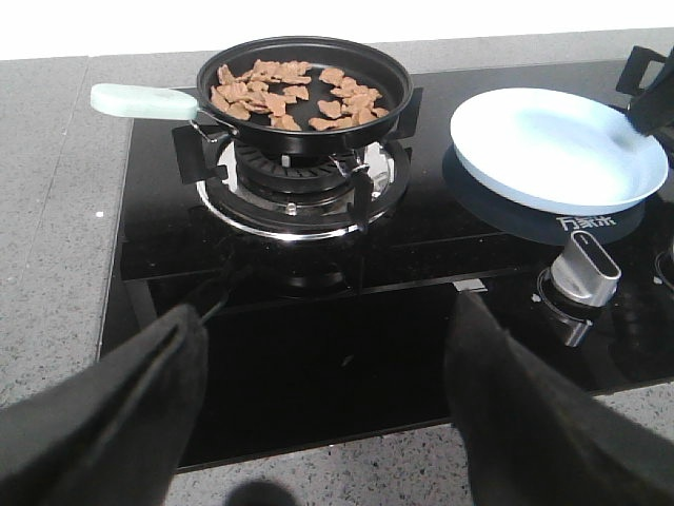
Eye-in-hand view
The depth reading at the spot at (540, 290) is 0.36m.
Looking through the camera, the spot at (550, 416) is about 0.08m away.
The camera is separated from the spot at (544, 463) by 0.08m.
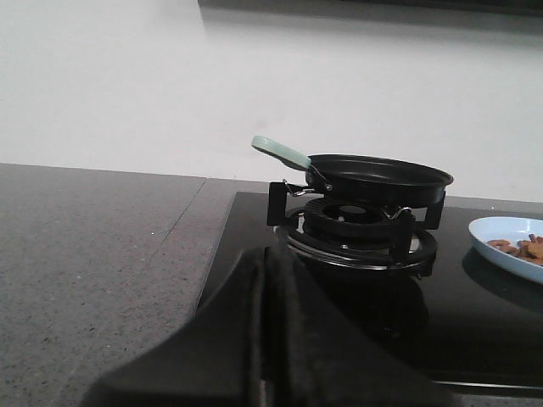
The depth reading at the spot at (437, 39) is 0.69m.
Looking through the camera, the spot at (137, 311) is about 0.32m away.
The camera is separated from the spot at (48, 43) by 0.69m.
